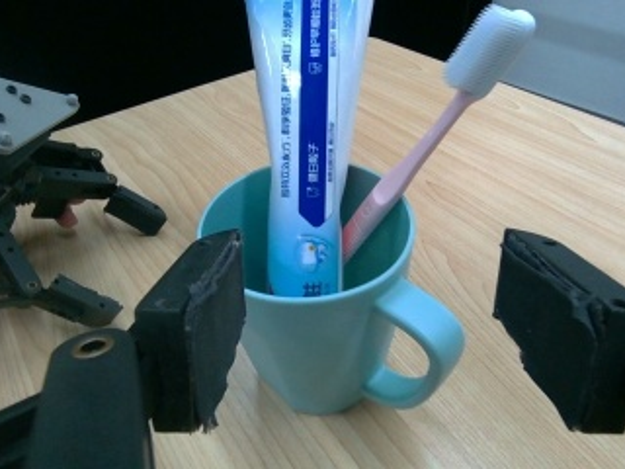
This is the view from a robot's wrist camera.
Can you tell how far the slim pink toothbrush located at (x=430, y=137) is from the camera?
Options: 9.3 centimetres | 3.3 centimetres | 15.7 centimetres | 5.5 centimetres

15.7 centimetres

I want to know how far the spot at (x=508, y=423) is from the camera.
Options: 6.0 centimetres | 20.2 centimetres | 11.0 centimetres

20.2 centimetres

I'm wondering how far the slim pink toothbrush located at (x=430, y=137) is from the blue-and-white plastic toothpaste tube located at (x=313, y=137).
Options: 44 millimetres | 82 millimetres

44 millimetres

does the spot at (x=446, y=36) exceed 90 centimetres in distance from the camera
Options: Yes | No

Yes

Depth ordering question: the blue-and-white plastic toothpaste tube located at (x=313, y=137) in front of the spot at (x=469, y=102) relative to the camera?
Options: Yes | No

No

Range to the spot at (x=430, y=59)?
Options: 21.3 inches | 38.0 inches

21.3 inches

